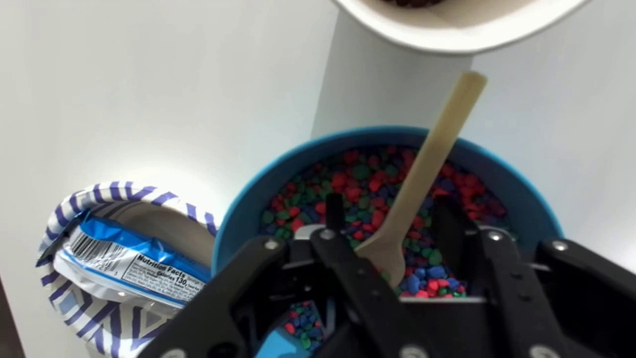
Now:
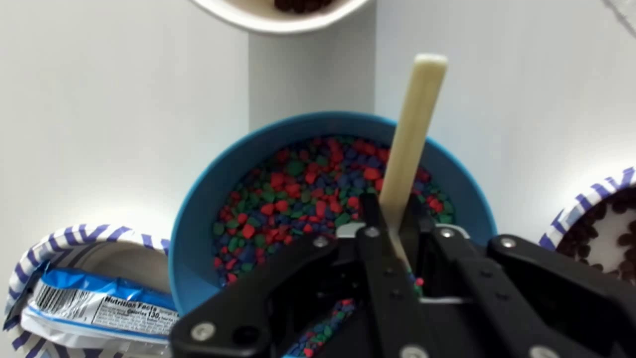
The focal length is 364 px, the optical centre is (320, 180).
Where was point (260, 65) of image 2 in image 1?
[343, 51]
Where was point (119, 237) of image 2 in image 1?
[164, 203]
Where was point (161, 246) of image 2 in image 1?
[204, 221]
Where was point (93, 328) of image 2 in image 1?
[122, 283]
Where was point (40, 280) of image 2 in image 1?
[79, 227]
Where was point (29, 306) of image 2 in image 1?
[63, 249]
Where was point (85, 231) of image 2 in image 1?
[131, 189]
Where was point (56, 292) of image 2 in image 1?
[93, 241]
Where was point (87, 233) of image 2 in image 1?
[133, 192]
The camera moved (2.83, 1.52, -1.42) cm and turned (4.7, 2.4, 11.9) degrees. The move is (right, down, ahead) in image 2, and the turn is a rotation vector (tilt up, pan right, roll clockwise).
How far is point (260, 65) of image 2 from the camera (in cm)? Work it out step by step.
Match in image 1: (343, 51)
Lens distortion: small
Without the rotation = (343, 51) rotated by (-4.7, -2.4, -11.9) degrees = (304, 83)
Disparity in x = 304 - 260 = 44 px
Pixels from centre = 304 - 320 = -16 px
Depth = (focal length · move right - pixels from centre · move ahead) / disparity = (364 · 2.83 - (-16) · (-1.42)) / 44 = (1030.12 - 22.72) / 44 = 1007.4 / 44 = 22.9 cm
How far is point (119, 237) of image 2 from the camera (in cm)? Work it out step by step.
Match in image 1: (164, 203)
Lens distortion: small
Without the rotation = (164, 203) rotated by (-4.7, -2.4, -11.9) degrees = (155, 268)
Disparity in x = 155 - 119 = 36 px
Pixels from centre = 155 - 320 = -165 px
Depth = (focal length · move right - pixels from centre · move ahead) / disparity = (364 · 2.83 - (-165) · (-1.42)) / 36 = (1030.12 - 234.3) / 36 = 795.82 / 36 = 22.1 cm
